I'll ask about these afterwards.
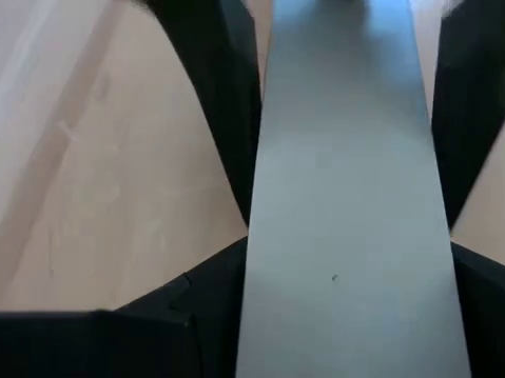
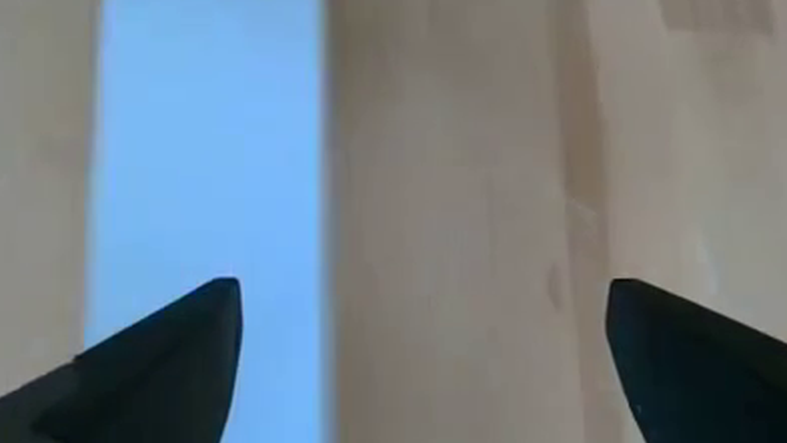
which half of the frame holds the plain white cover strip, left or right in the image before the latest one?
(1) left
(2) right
(2)
